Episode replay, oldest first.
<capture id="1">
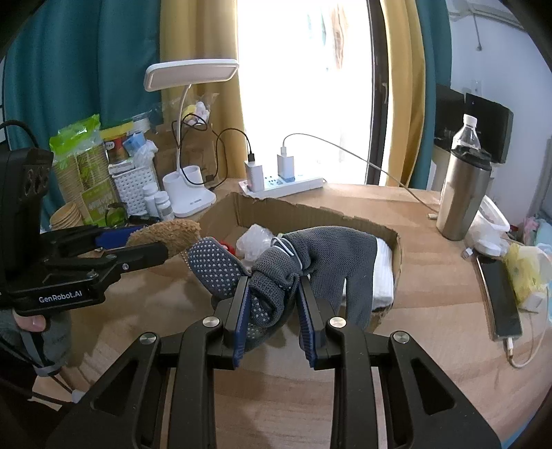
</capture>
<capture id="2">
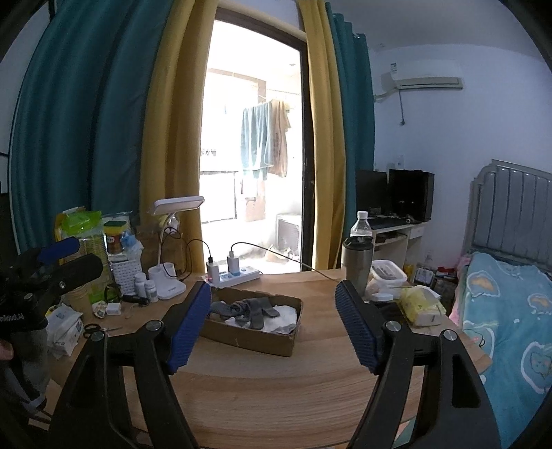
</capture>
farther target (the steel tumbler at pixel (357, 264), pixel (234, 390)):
the steel tumbler at pixel (357, 264)
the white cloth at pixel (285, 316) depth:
15.5 inches
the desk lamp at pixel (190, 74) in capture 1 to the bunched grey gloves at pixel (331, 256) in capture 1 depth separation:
4.3 inches
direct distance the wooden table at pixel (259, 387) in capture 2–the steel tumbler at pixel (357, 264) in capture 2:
14.9 inches
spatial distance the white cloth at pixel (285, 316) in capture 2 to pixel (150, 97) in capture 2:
33.3 inches
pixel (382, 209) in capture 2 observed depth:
69.6 inches
